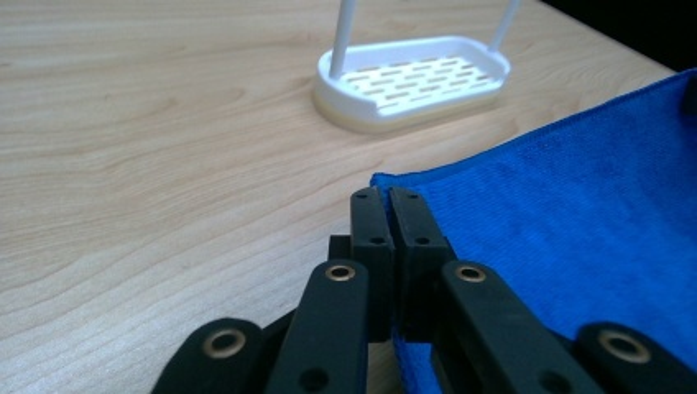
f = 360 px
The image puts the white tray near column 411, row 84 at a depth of 25.9 cm.
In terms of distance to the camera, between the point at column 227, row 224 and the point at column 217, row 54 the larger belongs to the point at column 217, row 54.
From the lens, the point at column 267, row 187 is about 18.5 cm away.
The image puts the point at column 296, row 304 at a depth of 14.7 cm.
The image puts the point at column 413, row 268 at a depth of 7.8 cm.
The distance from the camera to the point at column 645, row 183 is 21.5 cm.
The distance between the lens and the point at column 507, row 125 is 27.1 cm.
